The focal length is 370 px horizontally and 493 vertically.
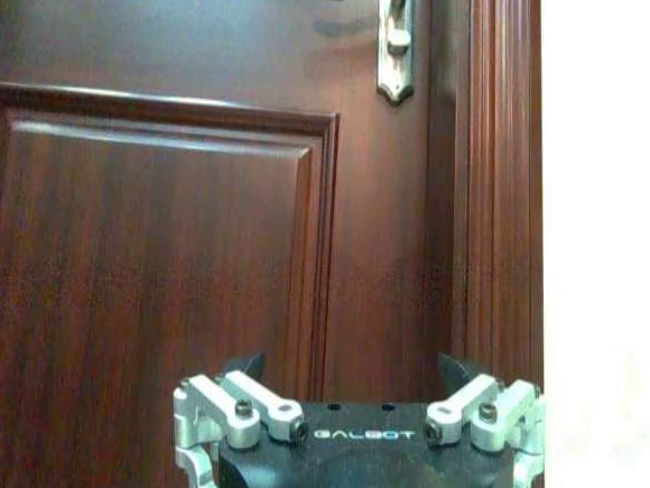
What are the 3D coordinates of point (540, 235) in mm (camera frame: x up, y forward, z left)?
(6, 323, -194)

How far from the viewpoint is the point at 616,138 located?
0.34m

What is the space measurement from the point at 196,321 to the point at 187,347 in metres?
0.02

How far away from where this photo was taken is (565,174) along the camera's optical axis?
13.35 inches

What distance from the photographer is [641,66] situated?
35.0cm

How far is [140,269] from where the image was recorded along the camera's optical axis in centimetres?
41.4

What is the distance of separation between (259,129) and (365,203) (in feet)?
0.46

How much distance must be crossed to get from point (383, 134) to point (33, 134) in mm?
407

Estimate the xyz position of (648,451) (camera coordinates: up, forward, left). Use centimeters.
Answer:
(-13.5, 31.0, -28.0)

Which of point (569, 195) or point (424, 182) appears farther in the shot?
point (424, 182)

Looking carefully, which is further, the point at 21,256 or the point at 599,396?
the point at 21,256

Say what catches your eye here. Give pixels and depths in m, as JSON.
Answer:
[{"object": "door panel", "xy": [151, 249], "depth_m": 0.416}]

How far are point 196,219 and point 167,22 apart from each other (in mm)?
184

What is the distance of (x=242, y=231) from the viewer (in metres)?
0.42

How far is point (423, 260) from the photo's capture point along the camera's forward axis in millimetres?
417

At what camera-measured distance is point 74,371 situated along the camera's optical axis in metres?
0.40

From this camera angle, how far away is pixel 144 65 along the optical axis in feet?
1.42

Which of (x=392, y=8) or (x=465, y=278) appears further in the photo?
(x=392, y=8)
